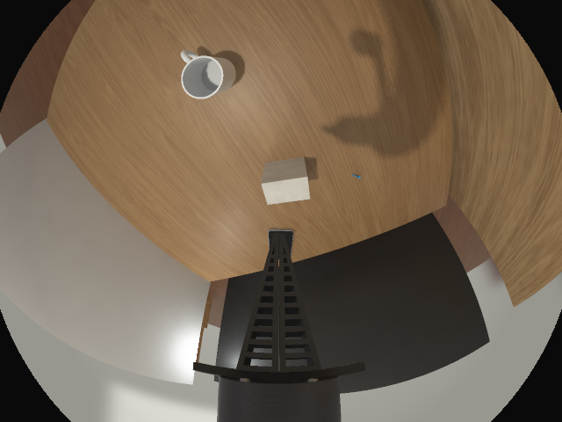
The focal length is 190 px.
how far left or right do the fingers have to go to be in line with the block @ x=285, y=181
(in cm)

Right: 1.2cm.

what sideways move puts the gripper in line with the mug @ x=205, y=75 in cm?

Left: 13.8cm.

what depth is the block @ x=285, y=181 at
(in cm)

Around 33.8cm.

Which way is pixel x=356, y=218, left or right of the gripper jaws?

Right.

